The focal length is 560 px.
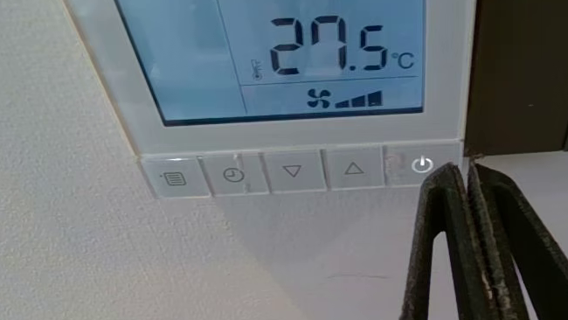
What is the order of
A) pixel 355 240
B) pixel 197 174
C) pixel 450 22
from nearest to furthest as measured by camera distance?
pixel 450 22 < pixel 197 174 < pixel 355 240

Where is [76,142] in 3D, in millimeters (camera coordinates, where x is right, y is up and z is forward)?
(-59, 4, 181)

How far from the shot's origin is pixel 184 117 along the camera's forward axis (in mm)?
142

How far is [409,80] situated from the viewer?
131 mm

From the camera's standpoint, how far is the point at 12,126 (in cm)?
18.0

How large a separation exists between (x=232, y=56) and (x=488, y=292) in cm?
7.5

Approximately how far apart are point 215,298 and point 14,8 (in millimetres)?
122

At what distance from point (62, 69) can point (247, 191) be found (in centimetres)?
5.9

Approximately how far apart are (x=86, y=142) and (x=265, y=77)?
0.238 feet

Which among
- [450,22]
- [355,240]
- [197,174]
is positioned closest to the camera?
[450,22]

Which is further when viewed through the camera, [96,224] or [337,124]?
[96,224]

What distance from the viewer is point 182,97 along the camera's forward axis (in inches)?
5.42

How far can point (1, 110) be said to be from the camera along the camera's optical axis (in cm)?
17.6

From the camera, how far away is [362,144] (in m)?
0.144

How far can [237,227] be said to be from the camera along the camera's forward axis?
7.84 inches

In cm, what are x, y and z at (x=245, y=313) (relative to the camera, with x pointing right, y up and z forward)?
(-1.5, -6.3, 23.3)

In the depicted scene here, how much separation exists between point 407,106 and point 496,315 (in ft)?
0.208

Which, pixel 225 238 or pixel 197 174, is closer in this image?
pixel 197 174

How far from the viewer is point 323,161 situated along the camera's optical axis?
0.148 meters

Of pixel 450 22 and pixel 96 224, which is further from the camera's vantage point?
pixel 96 224

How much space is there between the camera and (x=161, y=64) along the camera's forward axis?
0.133 m

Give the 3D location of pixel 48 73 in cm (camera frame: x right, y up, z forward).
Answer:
(-6.1, 2.2, 16.7)

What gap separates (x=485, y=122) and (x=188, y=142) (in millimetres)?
76
